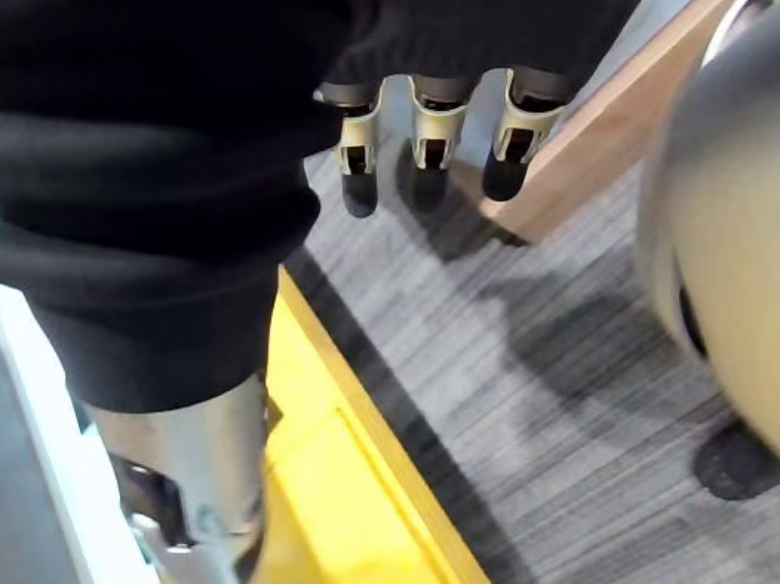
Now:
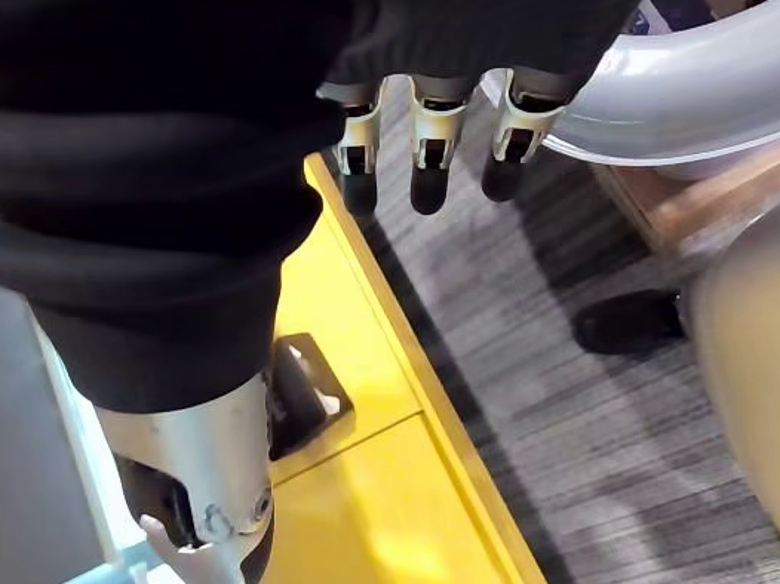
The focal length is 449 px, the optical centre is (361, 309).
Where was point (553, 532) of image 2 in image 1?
[498, 521]
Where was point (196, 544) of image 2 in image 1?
on the gripper
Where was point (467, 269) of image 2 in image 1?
[391, 283]
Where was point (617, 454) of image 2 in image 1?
[539, 432]
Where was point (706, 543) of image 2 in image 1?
[631, 507]
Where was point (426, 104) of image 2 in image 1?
on the gripper
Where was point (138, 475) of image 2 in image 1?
on the gripper
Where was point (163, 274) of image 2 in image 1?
on the gripper
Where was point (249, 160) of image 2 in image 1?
on the gripper
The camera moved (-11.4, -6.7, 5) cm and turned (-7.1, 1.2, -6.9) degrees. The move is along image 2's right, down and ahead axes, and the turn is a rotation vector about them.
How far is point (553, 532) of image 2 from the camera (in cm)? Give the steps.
Match in image 1: (498, 521)
Lens distortion: small
Corrected for the turn = (498, 521) rotated by (7.1, -1.2, 6.9) degrees = (460, 469)
Disparity in x = 460 - 553 = -93 px
Pixels from centre = 460 - 361 = 99 px
Depth = (focal length * move right - pixels from centre * move ahead) / disparity = (449 * (-11.4) - 99 * 5) / (-93) = (-5118.6 - 495) / (-93) = -5613.6 / (-93) = 60.4 cm
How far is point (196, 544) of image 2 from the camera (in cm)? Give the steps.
Match in image 1: it moves with the camera, so can't triangulate
Depth: about 7.3 cm
